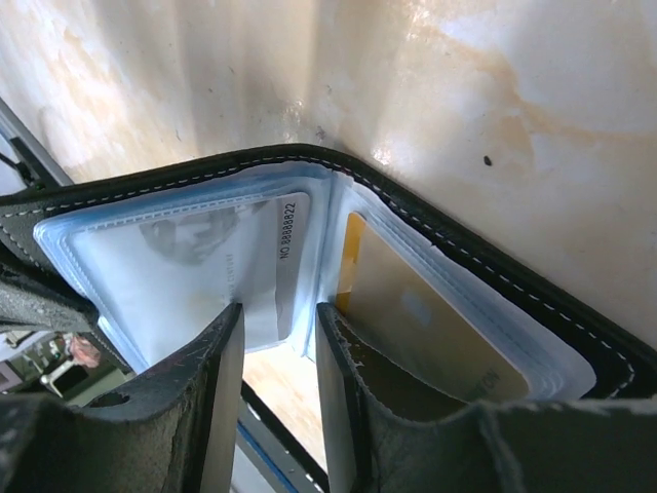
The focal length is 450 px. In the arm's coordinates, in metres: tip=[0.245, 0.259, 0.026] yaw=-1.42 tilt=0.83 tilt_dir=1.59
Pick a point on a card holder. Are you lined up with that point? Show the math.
Card holder: pixel (165, 238)
Spot straight below the gripper: (280, 310)
Gap right in the image ≈ -0.010 m
Gap up in the image ≈ 0.044 m
Image right, in the arm's axes = (cos(yaw), sin(yaw)) = (cos(-1.42), sin(-1.42)) = (0.150, -0.989)
Image up, in the arm's axes = (-sin(yaw), cos(yaw)) = (0.989, 0.150)
Move = gap right · image right + gap up · image up = -0.010 · (0.150, -0.989) + 0.044 · (0.989, 0.150) = (0.042, 0.016) m
Target = tip + move = (0.245, 0.259) + (0.042, 0.016) = (0.287, 0.275) m
Distance to move = √(0.042² + 0.016²) = 0.045 m
Lined up (within 0.02 m)? 0.045 ≥ 0.02, so no
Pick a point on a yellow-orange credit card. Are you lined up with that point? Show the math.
Yellow-orange credit card: pixel (401, 317)
Spot straight below the gripper: (280, 310)
Gap right in the image ≈ 0.039 m
Gap up in the image ≈ 0.029 m
Image right, in the arm's axes = (cos(yaw), sin(yaw)) = (cos(-1.42), sin(-1.42)) = (0.150, -0.989)
Image up, in the arm's axes = (-sin(yaw), cos(yaw)) = (0.989, 0.150)
Move = gap right · image right + gap up · image up = 0.039 · (0.150, -0.989) + 0.029 · (0.989, 0.150) = (0.035, -0.034) m
Target = tip + move = (0.245, 0.259) + (0.035, -0.034) = (0.280, 0.225) m
Distance to move = √(0.035² + (-0.034)²) = 0.049 m
Lined up (within 0.02 m)? 0.049 ≥ 0.02, so no
